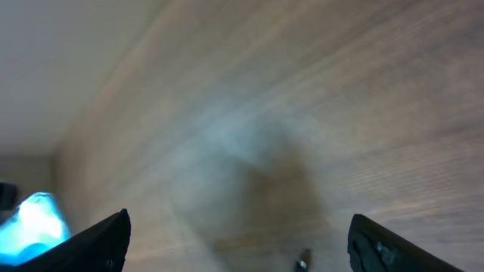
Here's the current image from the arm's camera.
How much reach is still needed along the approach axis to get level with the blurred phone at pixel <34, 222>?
37 mm.
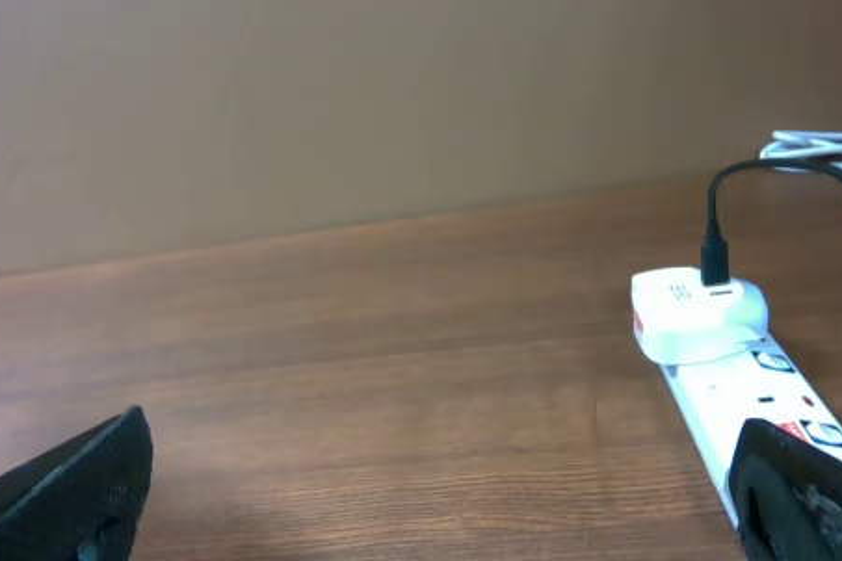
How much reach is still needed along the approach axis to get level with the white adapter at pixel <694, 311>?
204 mm.
